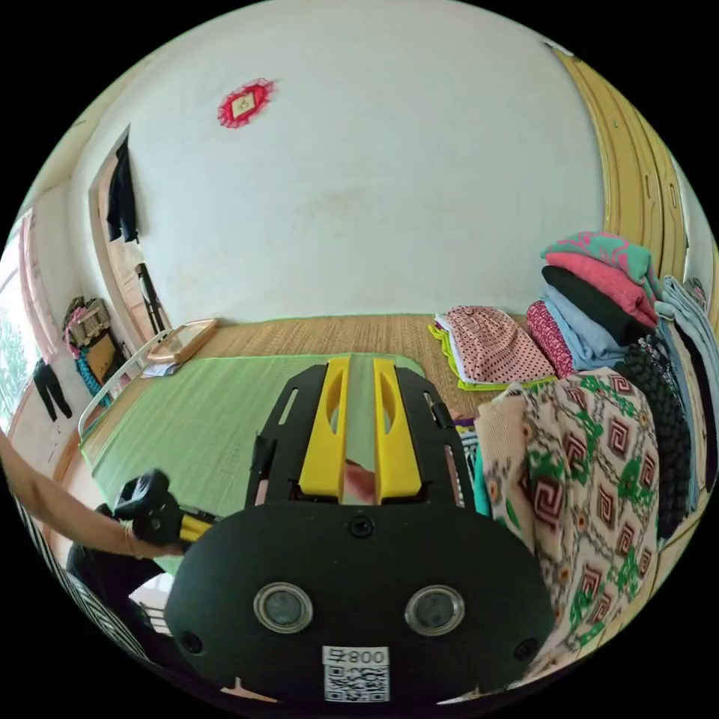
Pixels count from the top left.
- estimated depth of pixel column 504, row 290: 72 cm
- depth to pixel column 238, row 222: 69 cm
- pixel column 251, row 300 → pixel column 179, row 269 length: 54 cm
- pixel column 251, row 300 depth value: 94 cm
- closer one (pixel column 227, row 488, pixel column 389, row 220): pixel column 227, row 488
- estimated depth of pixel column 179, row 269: 86 cm
